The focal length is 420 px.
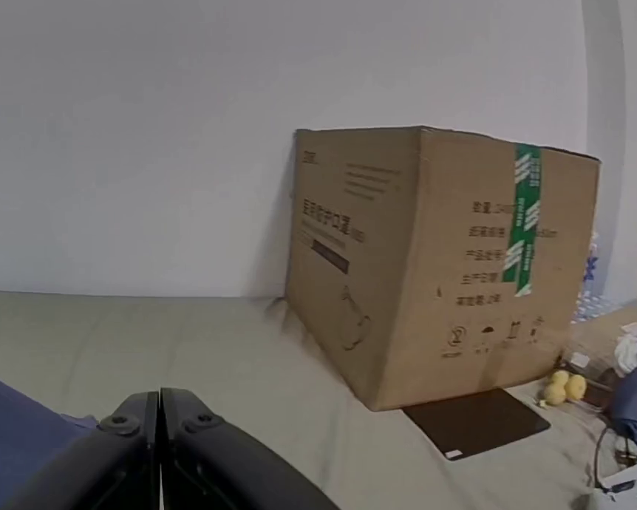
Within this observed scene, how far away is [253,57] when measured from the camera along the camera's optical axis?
3.544 ft

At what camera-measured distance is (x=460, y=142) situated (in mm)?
677

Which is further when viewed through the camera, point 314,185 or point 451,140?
point 314,185

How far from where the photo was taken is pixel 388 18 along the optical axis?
1.202 metres

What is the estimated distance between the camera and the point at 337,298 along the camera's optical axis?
3.081 feet

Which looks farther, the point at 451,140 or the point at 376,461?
the point at 451,140

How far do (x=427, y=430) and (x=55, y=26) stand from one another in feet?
4.192

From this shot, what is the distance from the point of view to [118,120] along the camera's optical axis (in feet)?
3.230

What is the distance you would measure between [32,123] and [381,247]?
3.052 ft

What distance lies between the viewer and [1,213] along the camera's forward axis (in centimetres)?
91.6

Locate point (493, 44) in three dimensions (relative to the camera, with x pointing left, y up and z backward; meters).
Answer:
(-0.697, 0.718, -1.380)

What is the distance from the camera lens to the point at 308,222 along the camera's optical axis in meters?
1.118

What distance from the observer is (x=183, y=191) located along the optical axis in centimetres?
110.6

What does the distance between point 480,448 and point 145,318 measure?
0.797 m

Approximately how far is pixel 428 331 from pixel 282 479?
71.7cm

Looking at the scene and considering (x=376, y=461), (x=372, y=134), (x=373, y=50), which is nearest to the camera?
(x=376, y=461)

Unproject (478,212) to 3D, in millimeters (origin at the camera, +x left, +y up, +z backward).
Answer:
(-285, 66, -722)

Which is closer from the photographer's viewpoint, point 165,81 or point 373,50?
point 165,81

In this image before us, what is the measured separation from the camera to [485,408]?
2.617 feet

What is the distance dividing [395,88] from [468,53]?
34.9 centimetres

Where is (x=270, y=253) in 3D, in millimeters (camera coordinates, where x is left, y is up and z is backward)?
(141, 5, -1254)

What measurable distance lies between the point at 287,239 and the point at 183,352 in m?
0.524

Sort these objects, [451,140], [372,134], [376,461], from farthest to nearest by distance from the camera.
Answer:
[372,134], [451,140], [376,461]
